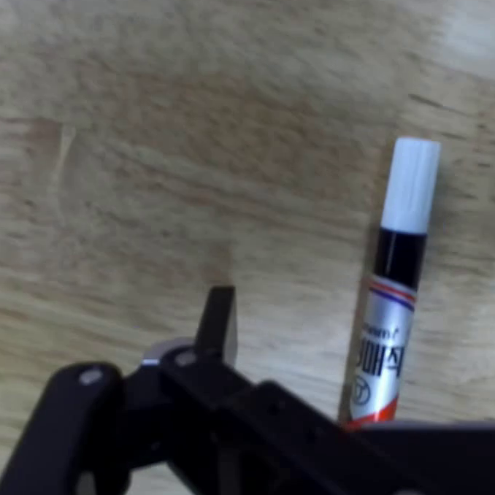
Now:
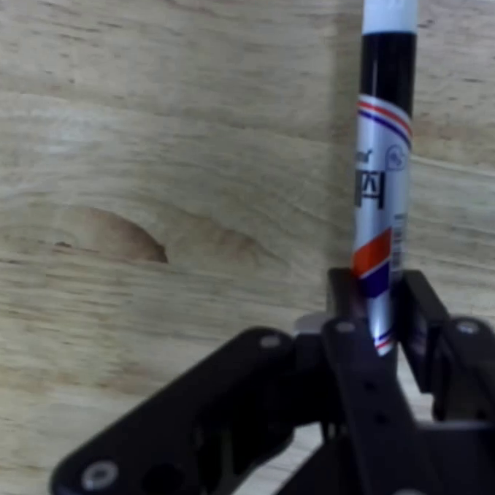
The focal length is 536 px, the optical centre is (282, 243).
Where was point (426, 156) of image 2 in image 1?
out of view
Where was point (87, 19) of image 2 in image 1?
out of view
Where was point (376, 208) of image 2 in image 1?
moved
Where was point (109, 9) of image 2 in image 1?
out of view
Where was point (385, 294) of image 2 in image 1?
moved
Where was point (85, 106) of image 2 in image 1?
out of view
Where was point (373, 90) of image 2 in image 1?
moved
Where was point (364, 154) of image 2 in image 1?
moved
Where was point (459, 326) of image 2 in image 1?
on the gripper
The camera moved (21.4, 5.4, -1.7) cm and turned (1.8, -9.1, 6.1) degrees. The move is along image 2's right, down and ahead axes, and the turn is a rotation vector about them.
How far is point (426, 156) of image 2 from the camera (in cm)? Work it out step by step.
Match in image 1: out of view, so can't triangulate
Depth ≈ 18.1 cm
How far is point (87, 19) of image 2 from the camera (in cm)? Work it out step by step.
Match in image 1: out of view, so can't triangulate
Depth ≈ 18.0 cm
